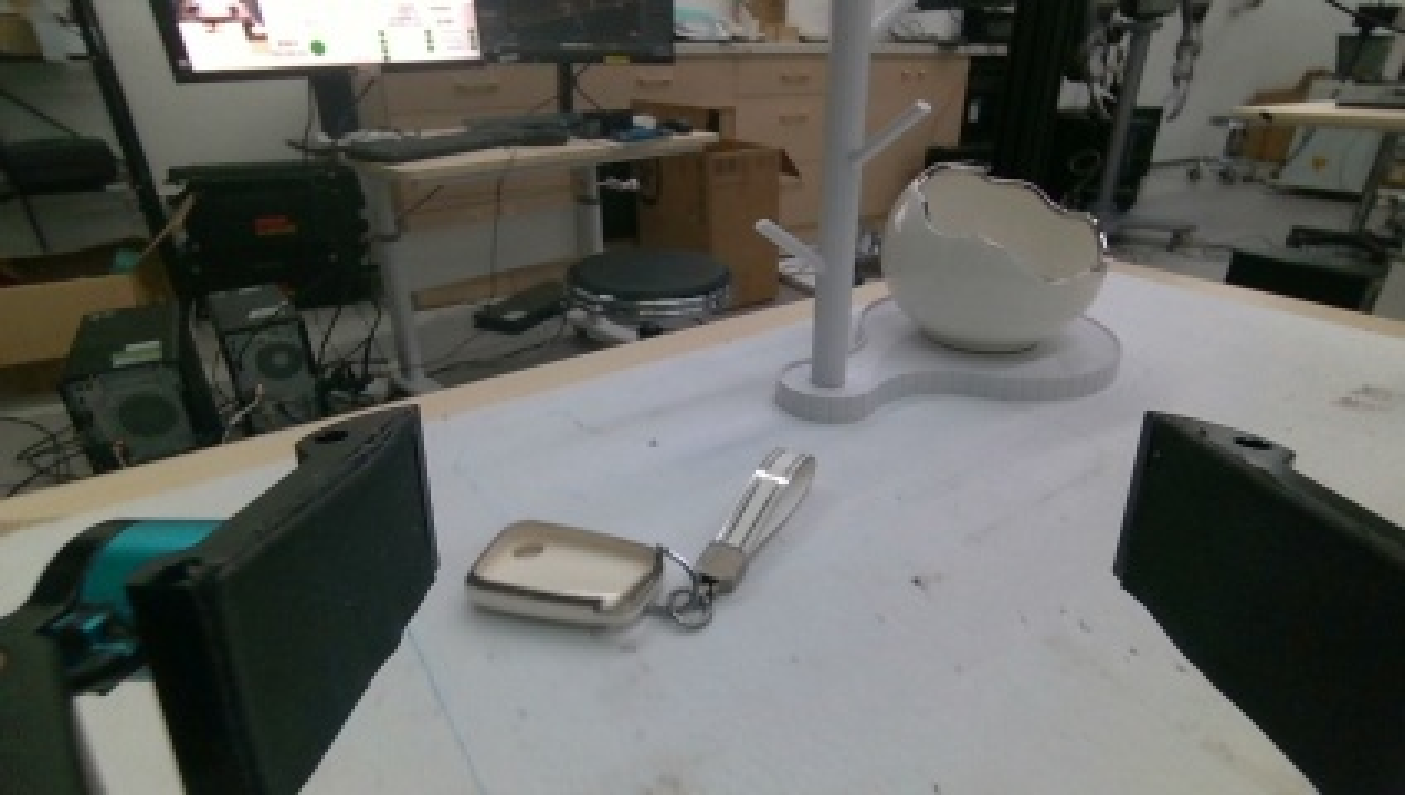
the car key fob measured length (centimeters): 6.9
